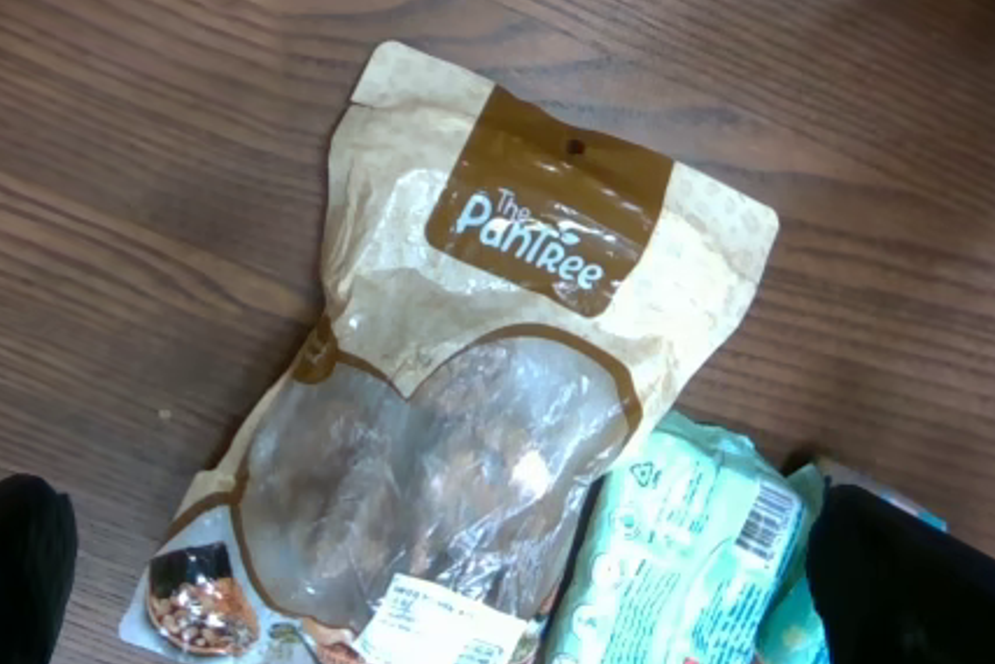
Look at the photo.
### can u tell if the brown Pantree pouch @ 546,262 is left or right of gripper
right

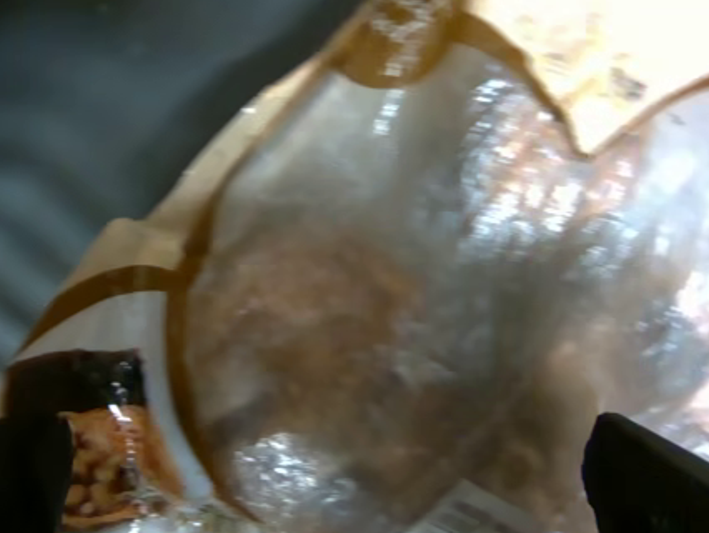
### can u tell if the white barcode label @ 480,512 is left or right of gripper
right

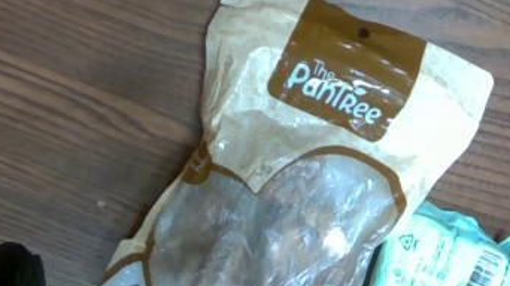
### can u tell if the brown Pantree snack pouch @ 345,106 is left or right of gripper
right

